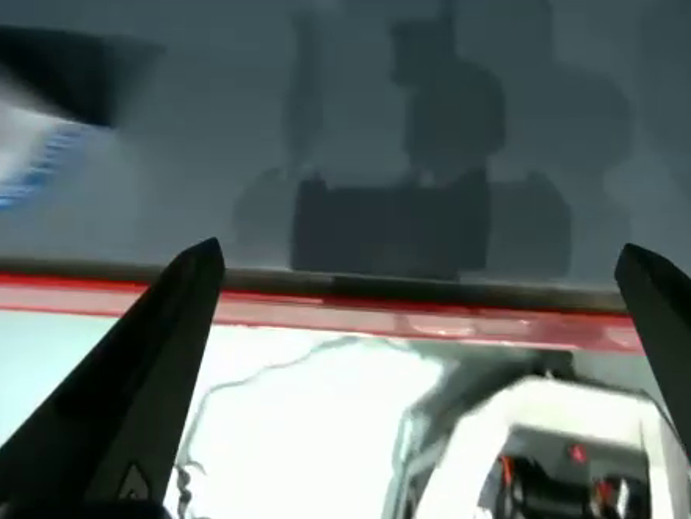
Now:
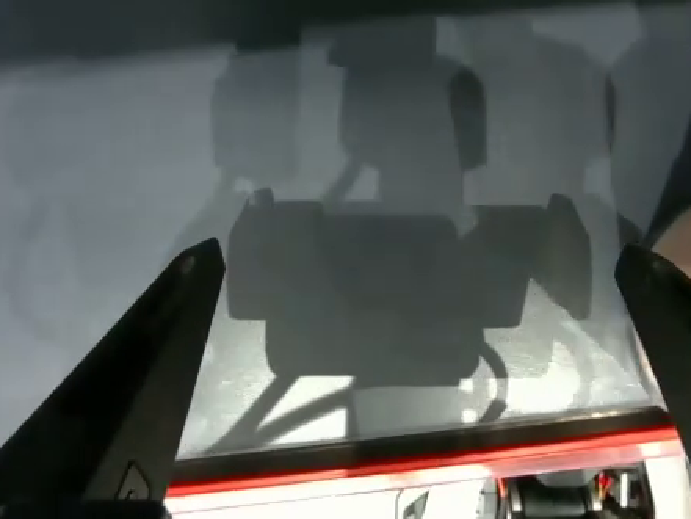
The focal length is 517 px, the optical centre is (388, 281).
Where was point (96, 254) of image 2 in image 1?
[364, 95]
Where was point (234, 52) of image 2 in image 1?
out of view
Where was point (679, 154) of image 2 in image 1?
out of view
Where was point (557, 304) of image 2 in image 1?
out of view
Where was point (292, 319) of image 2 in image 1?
[509, 174]
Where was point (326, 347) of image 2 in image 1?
[531, 202]
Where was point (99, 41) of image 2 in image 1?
out of view
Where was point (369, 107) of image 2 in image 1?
[602, 18]
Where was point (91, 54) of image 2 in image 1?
out of view
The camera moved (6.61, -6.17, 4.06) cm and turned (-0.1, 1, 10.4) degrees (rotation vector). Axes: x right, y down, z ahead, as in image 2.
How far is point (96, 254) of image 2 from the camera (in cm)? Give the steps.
In image 1: (364, 95)
Lens distortion: small
Without the rotation = (364, 95) rotated by (0.1, -1, -10.4) degrees = (322, 102)
Parallax in x = 322 - 96 = 226 px
Pixels from centre = 322 - 388 = -66 px
Depth = (focal length * move right - pixels from centre * move ahead) / parallax = (517 * 6.61 - (-66) * 4.06) / 226 = (3417.37 - (-267.96)) / 226 = 3685.33 / 226 = 16.3 cm
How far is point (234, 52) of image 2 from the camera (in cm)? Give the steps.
In image 1: out of view, so can't triangulate
Depth ≈ 15.9 cm
